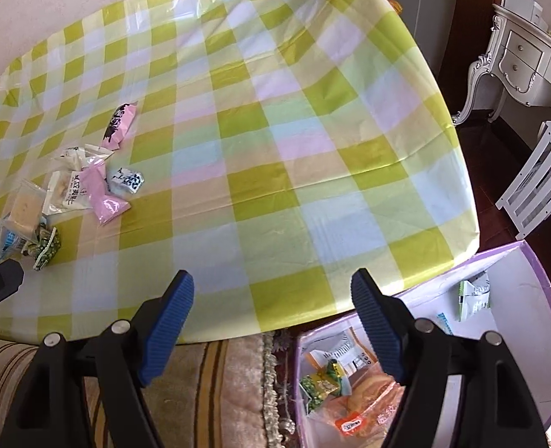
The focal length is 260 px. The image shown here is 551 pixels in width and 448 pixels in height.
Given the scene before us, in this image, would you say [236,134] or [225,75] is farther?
[225,75]

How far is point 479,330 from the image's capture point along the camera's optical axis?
26.3 cm

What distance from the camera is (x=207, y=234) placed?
214 mm

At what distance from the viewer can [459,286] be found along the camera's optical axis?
29.6 centimetres

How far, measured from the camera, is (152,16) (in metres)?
0.385

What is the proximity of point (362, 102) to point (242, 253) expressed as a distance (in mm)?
210

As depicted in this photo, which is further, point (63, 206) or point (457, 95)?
point (457, 95)

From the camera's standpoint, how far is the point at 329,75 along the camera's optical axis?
0.284 meters

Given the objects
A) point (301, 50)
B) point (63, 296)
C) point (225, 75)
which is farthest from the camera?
point (225, 75)

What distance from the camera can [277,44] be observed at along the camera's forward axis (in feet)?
1.121

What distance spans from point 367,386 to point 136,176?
0.320m

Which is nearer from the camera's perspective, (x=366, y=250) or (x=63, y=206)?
(x=366, y=250)

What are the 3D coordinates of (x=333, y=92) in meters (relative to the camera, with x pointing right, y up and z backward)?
(0.071, 0.158, -0.282)

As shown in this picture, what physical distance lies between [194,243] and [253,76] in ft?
0.840

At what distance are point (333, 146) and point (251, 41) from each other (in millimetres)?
260

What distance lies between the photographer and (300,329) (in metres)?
0.192

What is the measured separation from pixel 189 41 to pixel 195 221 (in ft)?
1.298

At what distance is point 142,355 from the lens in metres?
0.065

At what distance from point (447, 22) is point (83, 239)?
6.542 feet

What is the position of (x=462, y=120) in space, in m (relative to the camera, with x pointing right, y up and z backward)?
(1.058, 0.562, -1.110)

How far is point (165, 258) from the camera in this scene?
0.204 meters

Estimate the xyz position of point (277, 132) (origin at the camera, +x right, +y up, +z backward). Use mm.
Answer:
(2, 100, -274)

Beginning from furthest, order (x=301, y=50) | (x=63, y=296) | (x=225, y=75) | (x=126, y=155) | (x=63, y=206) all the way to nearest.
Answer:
(x=225, y=75)
(x=301, y=50)
(x=126, y=155)
(x=63, y=206)
(x=63, y=296)
